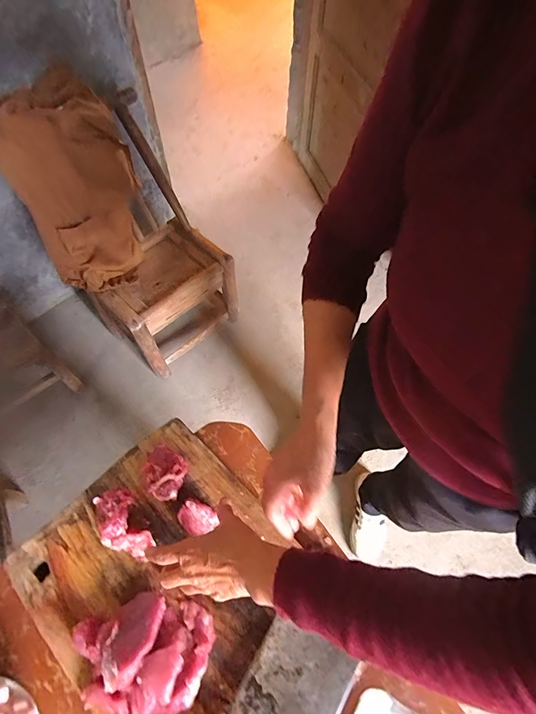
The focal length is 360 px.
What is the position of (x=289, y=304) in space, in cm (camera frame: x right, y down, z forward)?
(8.5, -20.9, 144.5)

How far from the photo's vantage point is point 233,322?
4.493 ft

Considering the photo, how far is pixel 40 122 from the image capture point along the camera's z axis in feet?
2.694

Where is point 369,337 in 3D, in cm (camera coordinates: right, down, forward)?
(13.1, -2.5, 46.4)

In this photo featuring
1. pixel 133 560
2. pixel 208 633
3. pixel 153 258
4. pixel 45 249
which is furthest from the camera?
pixel 45 249

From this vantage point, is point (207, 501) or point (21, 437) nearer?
point (207, 501)

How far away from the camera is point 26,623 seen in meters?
0.443

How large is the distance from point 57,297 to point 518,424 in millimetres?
1542

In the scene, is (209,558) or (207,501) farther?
(207,501)

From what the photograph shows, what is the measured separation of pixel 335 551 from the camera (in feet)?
1.544

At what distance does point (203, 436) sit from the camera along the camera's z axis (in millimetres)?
551

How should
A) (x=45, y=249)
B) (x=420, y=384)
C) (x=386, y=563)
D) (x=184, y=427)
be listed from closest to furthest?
(x=420, y=384), (x=184, y=427), (x=386, y=563), (x=45, y=249)

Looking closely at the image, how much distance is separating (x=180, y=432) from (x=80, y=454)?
2.699 feet

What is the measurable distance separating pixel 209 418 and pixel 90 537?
28.84 inches

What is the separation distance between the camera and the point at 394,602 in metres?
0.260

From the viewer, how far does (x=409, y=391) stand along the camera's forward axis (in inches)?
12.07

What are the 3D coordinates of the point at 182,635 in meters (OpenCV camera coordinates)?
(-0.096, 0.313, 0.403)

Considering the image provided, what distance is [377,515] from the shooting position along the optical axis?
1.007 m

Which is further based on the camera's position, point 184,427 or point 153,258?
point 153,258

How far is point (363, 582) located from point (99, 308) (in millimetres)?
1131

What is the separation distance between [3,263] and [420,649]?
1.355 meters

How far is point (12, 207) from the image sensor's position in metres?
1.076

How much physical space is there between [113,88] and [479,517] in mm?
1328
